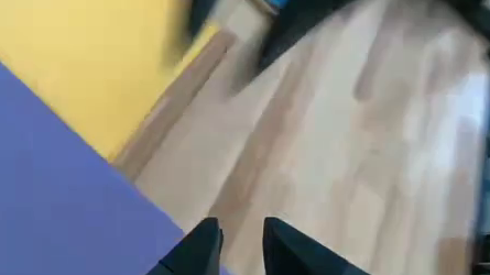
Relative to where the hand is now, is the purple sheet at (4, 221) left or right? Return JSON.
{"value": "left"}

Tell me the up/down offset of the yellow sheet at (73, 28) relative to the end effector's line of sight in the wrist image. I need it in inches. Return JSON. Positive means up.
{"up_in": 2.8}

If I'm looking through this camera, how far away is the purple sheet at (4, 221)? I need it in inches. Return JSON.
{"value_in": 10.1}

Does the TCP fall short of the yellow sheet at (73, 28) after 5 in along its heading? Return JSON.
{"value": true}

Side offset from my fingertips to the yellow sheet at (73, 28)? I need it in inches. Return JSON. Use signs: + is right.
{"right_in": -5.4}

